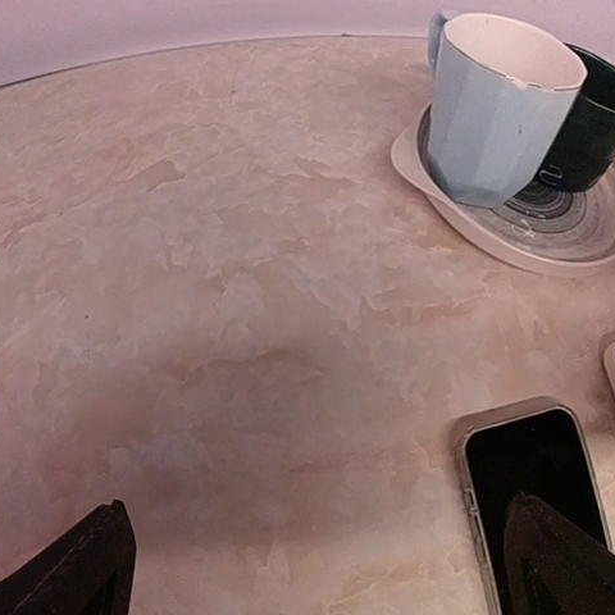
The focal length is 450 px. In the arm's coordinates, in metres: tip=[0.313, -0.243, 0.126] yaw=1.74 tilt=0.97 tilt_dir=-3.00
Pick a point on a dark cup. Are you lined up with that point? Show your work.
Dark cup: pixel (598, 122)
Spot straight below the gripper: (305, 537)
Error right in the image ~ 0.185 m
Error up in the image ~ 0.211 m
Image right, in the arm's axes = (cos(yaw), sin(yaw)) = (cos(1.74), sin(1.74)) = (-0.168, 0.986)
Image up, in the arm's axes = (-sin(yaw), cos(yaw)) = (-0.986, -0.168)
Move = error right * image right + error up * image up = 0.185 * (-0.168, 0.986) + 0.211 * (-0.986, -0.168) = (-0.239, 0.147) m
Target = tip + move = (0.313, -0.243) + (-0.239, 0.147) = (0.074, -0.096) m
Length of the move = sqrt((-0.239)**2 + 0.147**2) = 0.281 m
Lined up (within 0.02 m)? 0.281 >= 0.02, so no
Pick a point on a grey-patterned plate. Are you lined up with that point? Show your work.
Grey-patterned plate: pixel (477, 229)
Spot straight below the gripper: (305, 537)
Error right in the image ~ 0.107 m
Error up in the image ~ 0.169 m
Image right, in the arm's axes = (cos(yaw), sin(yaw)) = (cos(1.74), sin(1.74)) = (-0.168, 0.986)
Image up, in the arm's axes = (-sin(yaw), cos(yaw)) = (-0.986, -0.168)
Move = error right * image right + error up * image up = 0.107 * (-0.168, 0.986) + 0.169 * (-0.986, -0.168) = (-0.185, 0.077) m
Target = tip + move = (0.313, -0.243) + (-0.185, 0.077) = (0.128, -0.166) m
Length of the move = sqrt((-0.185)**2 + 0.077**2) = 0.200 m
Lined up (within 0.02 m)? 0.200 >= 0.02, so no
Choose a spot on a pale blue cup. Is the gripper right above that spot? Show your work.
Pale blue cup: pixel (496, 108)
Spot straight below the gripper: (305, 537)
Error right in the image ~ 0.096 m
Error up in the image ~ 0.184 m
Image right, in the arm's axes = (cos(yaw), sin(yaw)) = (cos(1.74), sin(1.74)) = (-0.168, 0.986)
Image up, in the arm's axes = (-sin(yaw), cos(yaw)) = (-0.986, -0.168)
Move = error right * image right + error up * image up = 0.096 * (-0.168, 0.986) + 0.184 * (-0.986, -0.168) = (-0.198, 0.064) m
Target = tip + move = (0.313, -0.243) + (-0.198, 0.064) = (0.115, -0.179) m
Length of the move = sqrt((-0.198)**2 + 0.064**2) = 0.208 m
Lined up (within 0.02 m)? 0.208 >= 0.02, so no
